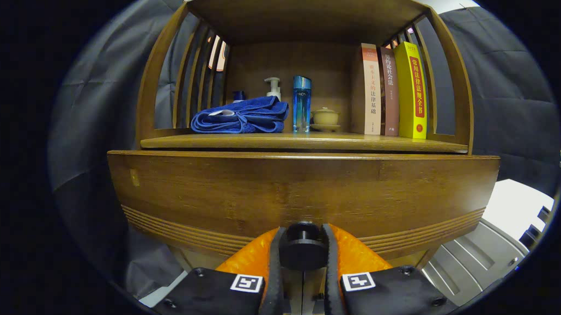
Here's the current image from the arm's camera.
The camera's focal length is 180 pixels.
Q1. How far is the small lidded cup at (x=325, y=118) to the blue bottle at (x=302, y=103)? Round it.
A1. I get 9 cm.

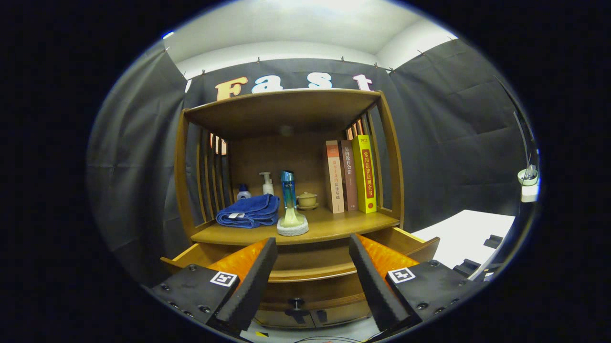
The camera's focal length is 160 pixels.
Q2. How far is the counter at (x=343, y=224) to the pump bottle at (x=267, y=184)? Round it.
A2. I get 40 cm.

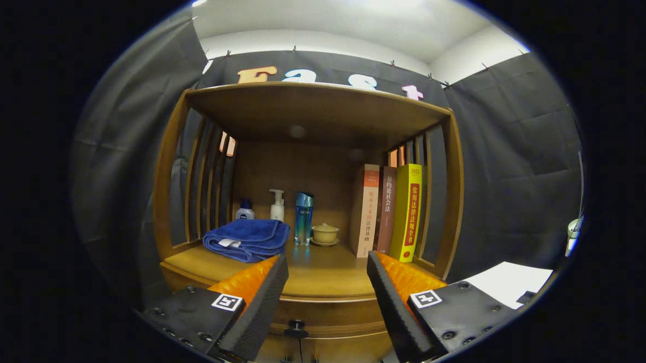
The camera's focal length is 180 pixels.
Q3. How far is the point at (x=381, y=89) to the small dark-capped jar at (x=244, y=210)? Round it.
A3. I get 128 cm.

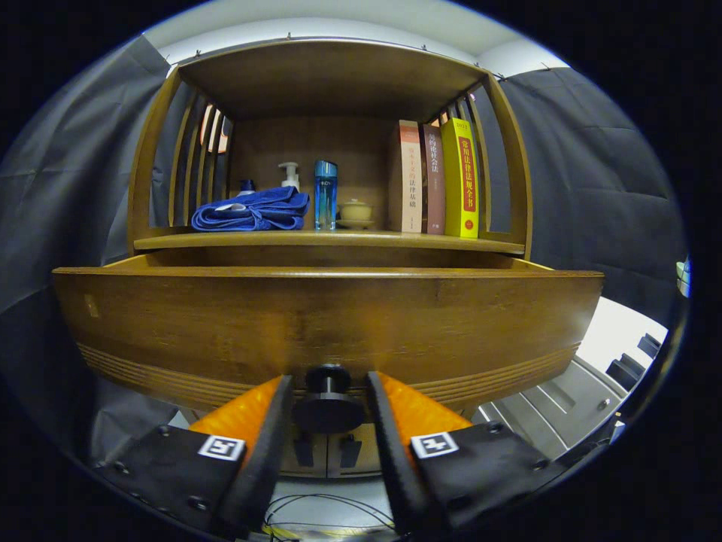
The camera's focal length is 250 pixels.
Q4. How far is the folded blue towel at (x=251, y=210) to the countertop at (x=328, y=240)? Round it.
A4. I get 17 cm.

